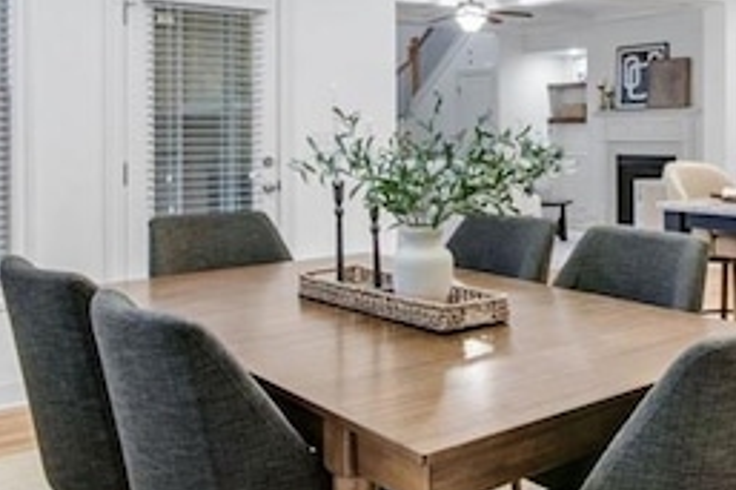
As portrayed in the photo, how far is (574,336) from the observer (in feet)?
6.06

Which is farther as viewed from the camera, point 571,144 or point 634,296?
point 571,144

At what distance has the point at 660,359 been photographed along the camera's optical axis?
1640 mm

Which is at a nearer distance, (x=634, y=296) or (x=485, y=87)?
(x=634, y=296)

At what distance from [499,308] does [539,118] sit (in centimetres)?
844

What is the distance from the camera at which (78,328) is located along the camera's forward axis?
6.34 ft

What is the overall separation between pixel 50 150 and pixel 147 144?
418 millimetres

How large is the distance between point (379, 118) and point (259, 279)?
2377 mm

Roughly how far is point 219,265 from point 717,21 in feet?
17.6

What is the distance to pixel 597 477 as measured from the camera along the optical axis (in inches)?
51.2

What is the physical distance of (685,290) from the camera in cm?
217

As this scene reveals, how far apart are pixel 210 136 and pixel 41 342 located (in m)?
2.65

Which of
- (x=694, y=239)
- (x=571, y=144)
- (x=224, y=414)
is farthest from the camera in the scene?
(x=571, y=144)

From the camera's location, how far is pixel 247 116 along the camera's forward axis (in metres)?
4.65

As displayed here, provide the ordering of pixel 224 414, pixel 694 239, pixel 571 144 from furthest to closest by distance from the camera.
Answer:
pixel 571 144
pixel 694 239
pixel 224 414

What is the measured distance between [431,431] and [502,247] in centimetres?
155

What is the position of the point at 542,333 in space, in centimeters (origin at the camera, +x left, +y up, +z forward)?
(-37, -19, 190)

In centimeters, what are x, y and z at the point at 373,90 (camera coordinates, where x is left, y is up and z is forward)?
(-5, 86, 496)

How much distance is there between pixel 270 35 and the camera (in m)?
4.63

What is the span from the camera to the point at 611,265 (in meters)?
2.37

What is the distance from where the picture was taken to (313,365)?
68.1 inches

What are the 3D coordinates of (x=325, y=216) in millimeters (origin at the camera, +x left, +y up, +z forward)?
(202, 163, 4863)
